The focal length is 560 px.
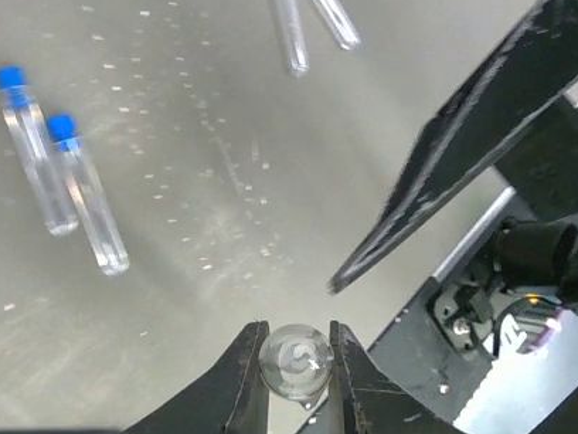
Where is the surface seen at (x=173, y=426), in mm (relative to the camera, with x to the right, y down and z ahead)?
(-17, 31, 80)

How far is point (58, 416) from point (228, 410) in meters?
0.25

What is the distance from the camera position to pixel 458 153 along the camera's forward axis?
0.16 metres

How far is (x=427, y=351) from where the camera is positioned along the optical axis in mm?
438

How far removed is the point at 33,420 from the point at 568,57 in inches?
11.54

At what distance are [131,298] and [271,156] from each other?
0.13 meters

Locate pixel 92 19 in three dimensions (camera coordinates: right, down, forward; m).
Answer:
(-0.105, -0.105, 0.305)

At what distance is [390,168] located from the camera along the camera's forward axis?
41.9cm

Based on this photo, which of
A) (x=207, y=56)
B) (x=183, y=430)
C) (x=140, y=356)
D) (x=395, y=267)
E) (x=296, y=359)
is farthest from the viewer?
(x=395, y=267)

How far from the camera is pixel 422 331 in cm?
43.5

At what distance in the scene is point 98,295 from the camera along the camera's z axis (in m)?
0.30

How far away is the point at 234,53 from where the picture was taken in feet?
1.15

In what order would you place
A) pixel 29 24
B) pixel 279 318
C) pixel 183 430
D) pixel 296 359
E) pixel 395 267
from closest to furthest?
pixel 183 430 → pixel 296 359 → pixel 29 24 → pixel 279 318 → pixel 395 267

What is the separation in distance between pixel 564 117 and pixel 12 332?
0.881 ft

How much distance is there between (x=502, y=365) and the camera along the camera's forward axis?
490 millimetres

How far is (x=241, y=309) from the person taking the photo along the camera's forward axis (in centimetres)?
35.2

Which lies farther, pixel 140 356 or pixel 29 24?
pixel 140 356

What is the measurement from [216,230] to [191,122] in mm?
66

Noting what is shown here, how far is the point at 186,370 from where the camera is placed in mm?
332

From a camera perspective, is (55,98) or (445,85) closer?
(55,98)

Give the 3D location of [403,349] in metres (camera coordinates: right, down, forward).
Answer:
(0.089, 0.104, 0.424)

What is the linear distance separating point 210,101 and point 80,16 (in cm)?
8.3

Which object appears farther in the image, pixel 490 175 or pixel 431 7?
pixel 490 175
